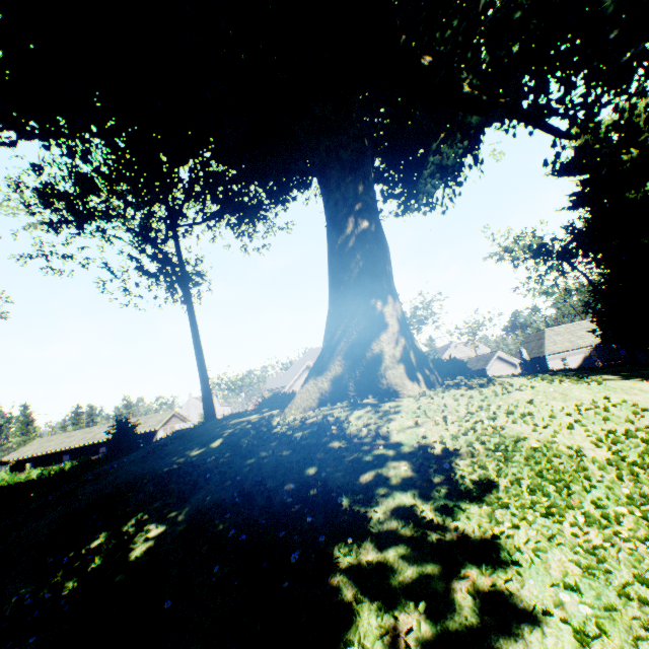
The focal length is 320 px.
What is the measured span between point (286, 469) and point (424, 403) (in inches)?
134

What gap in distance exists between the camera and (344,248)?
9.24 meters

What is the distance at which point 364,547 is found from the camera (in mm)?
3957

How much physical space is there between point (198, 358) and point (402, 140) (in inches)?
661

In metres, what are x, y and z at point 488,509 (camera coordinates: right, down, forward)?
(2.00, 2.26, 3.96)

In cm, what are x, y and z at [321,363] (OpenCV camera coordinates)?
(-7, 109, 905)

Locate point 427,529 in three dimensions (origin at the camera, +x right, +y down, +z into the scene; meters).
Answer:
(1.25, 2.50, 3.95)

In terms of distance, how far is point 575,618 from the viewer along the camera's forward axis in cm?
270

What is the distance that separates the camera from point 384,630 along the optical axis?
9.47 feet

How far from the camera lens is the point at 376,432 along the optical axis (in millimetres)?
6168

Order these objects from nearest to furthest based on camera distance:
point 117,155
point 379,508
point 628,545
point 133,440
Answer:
point 628,545 < point 379,508 < point 117,155 < point 133,440

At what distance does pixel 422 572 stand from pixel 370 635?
33.6 inches

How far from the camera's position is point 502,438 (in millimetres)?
5078

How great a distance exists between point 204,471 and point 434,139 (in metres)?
15.0

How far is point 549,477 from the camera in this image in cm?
417

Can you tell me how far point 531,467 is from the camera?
4.27 meters

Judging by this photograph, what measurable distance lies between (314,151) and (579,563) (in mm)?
11057

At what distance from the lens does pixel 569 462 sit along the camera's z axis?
14.0ft

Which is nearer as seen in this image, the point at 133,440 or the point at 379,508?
the point at 379,508

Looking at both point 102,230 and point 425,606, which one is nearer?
point 425,606

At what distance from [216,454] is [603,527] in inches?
293

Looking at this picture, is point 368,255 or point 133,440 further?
point 133,440

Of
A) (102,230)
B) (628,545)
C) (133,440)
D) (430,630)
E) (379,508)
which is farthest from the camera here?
(133,440)
